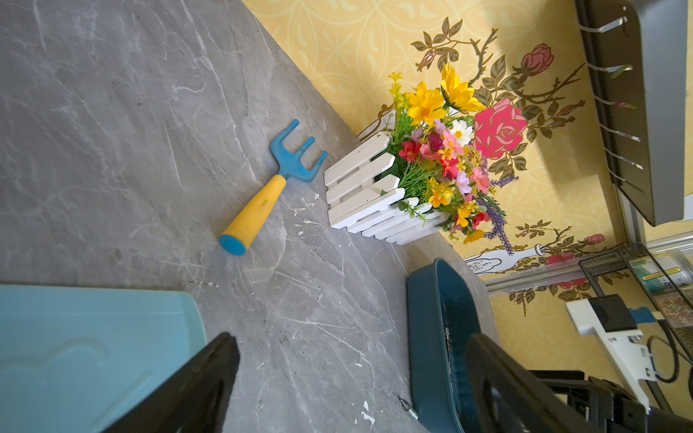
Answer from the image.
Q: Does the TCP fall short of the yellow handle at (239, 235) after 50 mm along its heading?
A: yep
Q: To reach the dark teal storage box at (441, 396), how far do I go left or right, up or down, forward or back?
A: right by 117 mm, down by 243 mm and forward by 109 mm
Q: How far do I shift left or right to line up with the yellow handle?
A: left by 97 mm
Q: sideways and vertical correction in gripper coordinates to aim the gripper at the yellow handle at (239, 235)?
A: left by 97 mm and down by 27 mm
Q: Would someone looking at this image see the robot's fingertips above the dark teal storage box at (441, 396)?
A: yep
